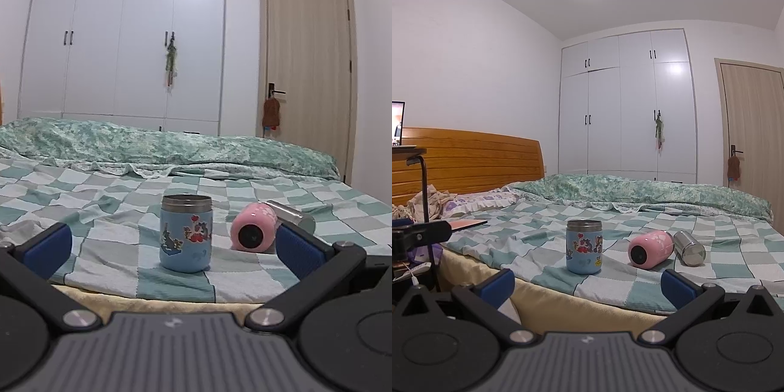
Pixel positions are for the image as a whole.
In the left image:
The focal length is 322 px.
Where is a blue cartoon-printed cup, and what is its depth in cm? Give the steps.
Pixel: (186, 233)
Edges: (160, 233), (212, 233)
Span in pixels = 212 - 160 = 52 px
Real span: about 7.8 cm
Depth = focal length * real span / span in pixels = 322 * 7.8 / 52 = 48.3 cm
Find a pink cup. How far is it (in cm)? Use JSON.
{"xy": [252, 228], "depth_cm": 54.5}
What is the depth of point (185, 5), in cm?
246.5
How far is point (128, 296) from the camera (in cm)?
37.8
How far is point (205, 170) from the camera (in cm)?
129.4
